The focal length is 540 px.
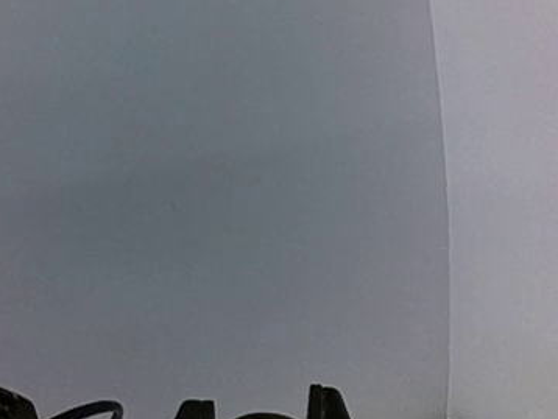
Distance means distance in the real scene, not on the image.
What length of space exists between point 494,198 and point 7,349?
1.969 ft

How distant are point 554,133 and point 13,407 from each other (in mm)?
622

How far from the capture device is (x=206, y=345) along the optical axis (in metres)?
0.55

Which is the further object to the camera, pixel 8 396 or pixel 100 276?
pixel 100 276

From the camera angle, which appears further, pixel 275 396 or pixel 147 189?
pixel 275 396

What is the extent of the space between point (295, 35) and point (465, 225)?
365mm

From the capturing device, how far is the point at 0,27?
0.39 metres

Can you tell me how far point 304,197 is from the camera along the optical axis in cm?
60.0

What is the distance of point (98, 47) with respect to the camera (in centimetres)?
44.7

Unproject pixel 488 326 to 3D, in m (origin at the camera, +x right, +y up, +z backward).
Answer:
(0.303, -0.173, -0.728)

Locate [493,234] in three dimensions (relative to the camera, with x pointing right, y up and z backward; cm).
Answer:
(29.1, -3.8, -69.2)

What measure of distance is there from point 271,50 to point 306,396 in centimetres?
41.3

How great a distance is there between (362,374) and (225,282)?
261 mm

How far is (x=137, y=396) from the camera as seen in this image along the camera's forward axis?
1.685 ft

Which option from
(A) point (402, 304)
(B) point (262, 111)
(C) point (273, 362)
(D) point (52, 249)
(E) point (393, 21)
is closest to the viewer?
(D) point (52, 249)

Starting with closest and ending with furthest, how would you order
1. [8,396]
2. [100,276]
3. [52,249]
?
1. [8,396]
2. [52,249]
3. [100,276]

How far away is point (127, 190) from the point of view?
48.2 cm

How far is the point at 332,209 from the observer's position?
2.050 ft

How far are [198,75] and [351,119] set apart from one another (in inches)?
8.05

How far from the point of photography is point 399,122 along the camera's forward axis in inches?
26.49

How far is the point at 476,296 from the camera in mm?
737

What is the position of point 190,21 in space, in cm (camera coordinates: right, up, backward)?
(-8.5, 18.3, -49.3)

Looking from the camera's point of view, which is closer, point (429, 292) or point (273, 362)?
point (273, 362)
